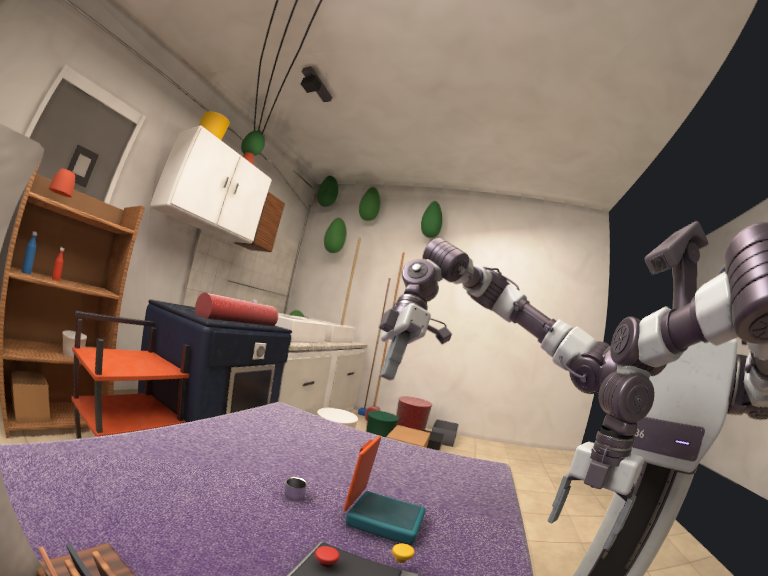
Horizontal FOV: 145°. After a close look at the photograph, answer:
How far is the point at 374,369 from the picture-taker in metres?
3.64

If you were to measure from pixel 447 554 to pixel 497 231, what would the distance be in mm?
3531

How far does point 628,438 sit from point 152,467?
33.75 inches

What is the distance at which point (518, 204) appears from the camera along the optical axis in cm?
344.8

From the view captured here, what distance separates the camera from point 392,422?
104.21 inches

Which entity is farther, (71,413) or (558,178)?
(558,178)

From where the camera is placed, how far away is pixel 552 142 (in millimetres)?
2263

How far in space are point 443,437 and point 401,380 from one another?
907 mm

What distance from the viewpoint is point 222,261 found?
9.283 ft

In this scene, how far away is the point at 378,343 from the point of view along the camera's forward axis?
367.8 cm

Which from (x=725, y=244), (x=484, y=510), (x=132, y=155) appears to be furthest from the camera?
(x=725, y=244)

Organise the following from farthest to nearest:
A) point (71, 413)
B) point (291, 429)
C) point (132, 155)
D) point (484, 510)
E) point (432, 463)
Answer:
point (132, 155)
point (71, 413)
point (291, 429)
point (432, 463)
point (484, 510)

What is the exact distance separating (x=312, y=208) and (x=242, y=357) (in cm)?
314.0

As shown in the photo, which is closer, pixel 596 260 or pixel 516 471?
pixel 516 471

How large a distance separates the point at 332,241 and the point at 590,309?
325.5 cm

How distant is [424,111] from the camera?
234.5 cm

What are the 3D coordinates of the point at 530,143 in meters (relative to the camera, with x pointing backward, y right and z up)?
(-2.389, 1.370, 1.351)

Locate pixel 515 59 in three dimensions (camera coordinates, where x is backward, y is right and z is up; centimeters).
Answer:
(-151.0, 89.0, 154.7)

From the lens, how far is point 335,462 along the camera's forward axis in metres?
0.74

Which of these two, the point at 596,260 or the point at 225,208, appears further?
the point at 596,260

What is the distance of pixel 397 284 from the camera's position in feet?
11.34

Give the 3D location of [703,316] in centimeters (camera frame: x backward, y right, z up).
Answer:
(-19.5, 34.4, -3.1)

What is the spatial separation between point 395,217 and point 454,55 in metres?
2.39
